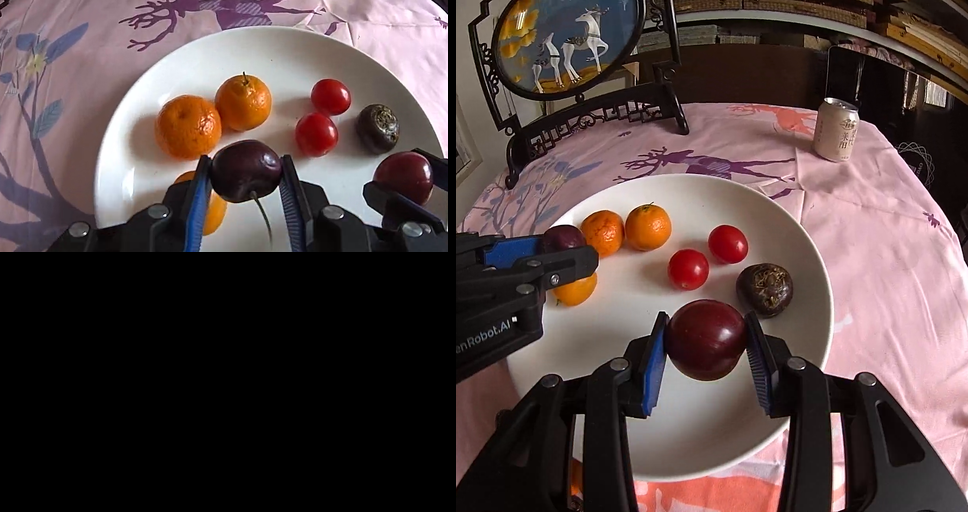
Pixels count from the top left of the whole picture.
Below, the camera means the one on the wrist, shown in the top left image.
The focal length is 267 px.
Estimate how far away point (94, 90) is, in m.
0.216
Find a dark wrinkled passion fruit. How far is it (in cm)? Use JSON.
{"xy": [377, 128], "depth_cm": 18.6}
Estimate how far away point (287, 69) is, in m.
0.234
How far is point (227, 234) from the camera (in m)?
0.158
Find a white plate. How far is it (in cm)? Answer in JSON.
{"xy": [371, 81], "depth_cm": 21.9}
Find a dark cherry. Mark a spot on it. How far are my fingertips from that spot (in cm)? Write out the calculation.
Where the fingertips would meet: at (243, 163), depth ≈ 13.1 cm
Dark cherry: at (246, 176), depth ≈ 10.4 cm
Forward = object depth − fingertip depth = 10.4 − 13.1 = -2.7 cm
Right of the fingertips ≈ 0.1 cm
Down from the fingertips ≈ -0.2 cm
Distance = √(forward² + right² + down²) = √((-2.7)² + 0.1² + (-0.2)²) = 2.7 cm
